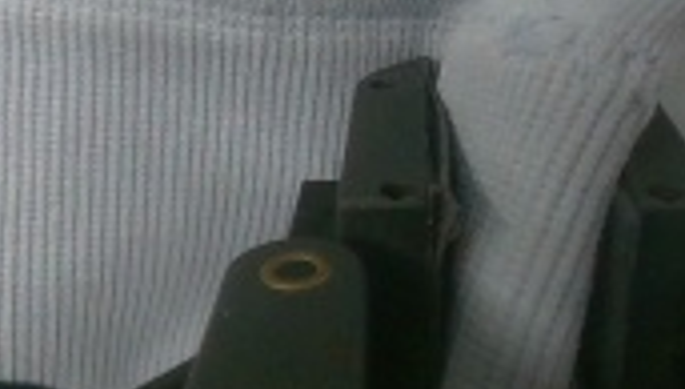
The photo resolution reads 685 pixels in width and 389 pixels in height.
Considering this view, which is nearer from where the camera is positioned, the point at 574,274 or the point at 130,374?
the point at 574,274

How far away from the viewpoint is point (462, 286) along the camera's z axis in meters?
0.081

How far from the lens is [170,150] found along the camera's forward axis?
0.109 meters

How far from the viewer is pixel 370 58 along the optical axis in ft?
0.369

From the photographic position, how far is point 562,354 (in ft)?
0.259

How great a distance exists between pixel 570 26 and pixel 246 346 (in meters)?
0.043

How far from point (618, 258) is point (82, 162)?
2.50 inches

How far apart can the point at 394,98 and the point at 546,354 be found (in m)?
0.031

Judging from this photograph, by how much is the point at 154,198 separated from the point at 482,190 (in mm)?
44

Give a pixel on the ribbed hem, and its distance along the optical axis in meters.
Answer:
(58, 110), 0.106 meters

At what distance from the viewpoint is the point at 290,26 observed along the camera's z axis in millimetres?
111

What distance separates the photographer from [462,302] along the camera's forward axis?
0.266ft

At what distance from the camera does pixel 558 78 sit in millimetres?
81

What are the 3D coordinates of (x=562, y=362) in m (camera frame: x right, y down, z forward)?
(0.020, 0.015, 0.079)

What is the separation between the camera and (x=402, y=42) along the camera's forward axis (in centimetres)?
11.3

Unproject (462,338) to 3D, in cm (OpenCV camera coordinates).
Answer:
(1.1, 1.3, 8.1)

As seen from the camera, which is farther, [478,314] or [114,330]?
[114,330]

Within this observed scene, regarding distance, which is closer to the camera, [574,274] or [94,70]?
[574,274]
